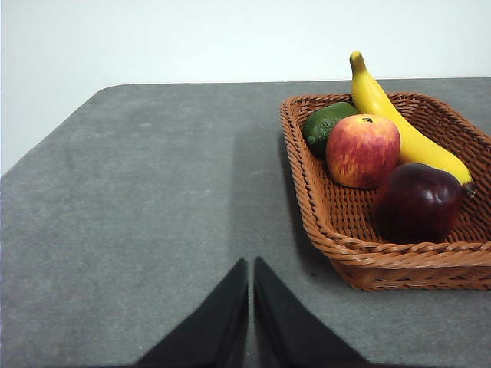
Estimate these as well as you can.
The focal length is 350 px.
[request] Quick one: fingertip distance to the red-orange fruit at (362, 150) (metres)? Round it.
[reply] 0.23
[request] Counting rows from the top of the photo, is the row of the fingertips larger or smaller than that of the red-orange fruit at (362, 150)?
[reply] larger
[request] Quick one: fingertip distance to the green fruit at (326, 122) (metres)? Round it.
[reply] 0.29
